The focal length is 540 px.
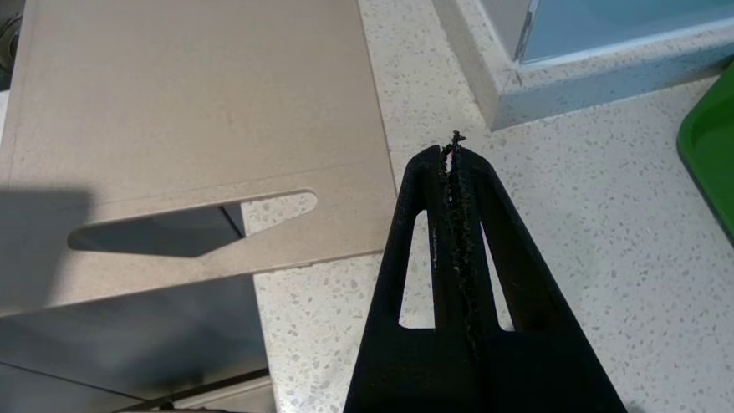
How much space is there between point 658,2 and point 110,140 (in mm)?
368

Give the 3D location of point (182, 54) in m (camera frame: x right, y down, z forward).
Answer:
(-0.140, -0.116, 0.411)

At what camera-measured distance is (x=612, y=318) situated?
0.301 m

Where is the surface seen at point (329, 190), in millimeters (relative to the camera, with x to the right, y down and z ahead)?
(-24, -11, 350)

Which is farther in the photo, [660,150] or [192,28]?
[192,28]

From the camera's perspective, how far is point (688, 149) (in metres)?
0.334

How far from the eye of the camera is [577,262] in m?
0.318

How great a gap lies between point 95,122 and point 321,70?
0.165 meters

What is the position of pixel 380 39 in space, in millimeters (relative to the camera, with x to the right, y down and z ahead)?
(10, -127, 404)

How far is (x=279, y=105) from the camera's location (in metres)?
0.382

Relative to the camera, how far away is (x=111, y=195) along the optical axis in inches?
14.30

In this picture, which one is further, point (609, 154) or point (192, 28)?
point (192, 28)

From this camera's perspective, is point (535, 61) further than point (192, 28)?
No

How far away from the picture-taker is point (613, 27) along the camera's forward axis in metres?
0.317

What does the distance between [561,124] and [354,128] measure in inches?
5.56

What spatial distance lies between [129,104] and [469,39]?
24.6 cm

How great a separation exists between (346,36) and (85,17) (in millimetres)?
214

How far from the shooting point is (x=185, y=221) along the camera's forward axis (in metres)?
0.359

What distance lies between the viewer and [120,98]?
1.305 feet

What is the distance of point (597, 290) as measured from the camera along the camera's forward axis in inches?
12.17

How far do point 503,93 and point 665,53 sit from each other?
0.113 metres
